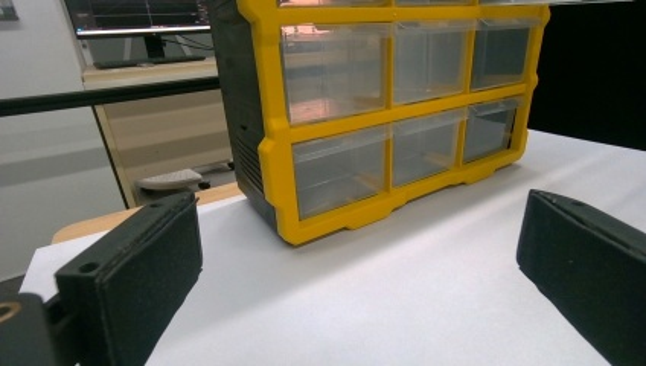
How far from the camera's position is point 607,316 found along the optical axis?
0.067m

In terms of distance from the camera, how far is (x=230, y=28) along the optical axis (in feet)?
0.982

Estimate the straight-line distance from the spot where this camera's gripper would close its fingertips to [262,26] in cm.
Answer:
18.7

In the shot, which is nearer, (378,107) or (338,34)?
(338,34)

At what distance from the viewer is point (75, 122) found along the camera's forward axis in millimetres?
1212

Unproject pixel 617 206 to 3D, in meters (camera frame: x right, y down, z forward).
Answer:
(0.329, 0.026, 0.367)

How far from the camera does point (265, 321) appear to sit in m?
0.250

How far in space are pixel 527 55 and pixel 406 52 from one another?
21.7cm

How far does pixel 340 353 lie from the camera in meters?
0.221

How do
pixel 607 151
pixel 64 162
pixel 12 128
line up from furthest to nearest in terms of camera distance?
pixel 64 162
pixel 12 128
pixel 607 151

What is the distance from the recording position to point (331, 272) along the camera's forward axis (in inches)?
11.71

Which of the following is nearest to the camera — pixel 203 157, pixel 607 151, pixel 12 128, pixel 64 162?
pixel 607 151

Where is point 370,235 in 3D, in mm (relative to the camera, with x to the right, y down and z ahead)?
(50, 55, 346)

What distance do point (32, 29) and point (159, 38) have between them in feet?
2.075

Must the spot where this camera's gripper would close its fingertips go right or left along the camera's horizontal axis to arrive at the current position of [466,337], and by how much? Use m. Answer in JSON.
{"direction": "right", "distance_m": 0.089}

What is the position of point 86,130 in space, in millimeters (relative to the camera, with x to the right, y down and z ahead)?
(-893, -199, 1235)

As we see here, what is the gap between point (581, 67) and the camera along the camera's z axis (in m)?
0.851

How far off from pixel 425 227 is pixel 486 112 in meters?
0.179

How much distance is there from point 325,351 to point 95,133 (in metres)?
1.382

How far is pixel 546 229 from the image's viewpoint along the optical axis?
0.267ft

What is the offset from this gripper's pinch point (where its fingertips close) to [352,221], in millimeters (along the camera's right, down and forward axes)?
(21, 34, 239)

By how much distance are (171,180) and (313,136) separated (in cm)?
132.1

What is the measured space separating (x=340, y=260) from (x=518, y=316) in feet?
0.485

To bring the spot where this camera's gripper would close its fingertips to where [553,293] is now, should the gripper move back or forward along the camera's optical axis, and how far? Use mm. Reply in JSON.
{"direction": "back", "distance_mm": 33}

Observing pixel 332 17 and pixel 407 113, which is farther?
pixel 407 113

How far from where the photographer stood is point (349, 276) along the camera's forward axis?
11.43 inches

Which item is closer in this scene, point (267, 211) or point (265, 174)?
point (265, 174)
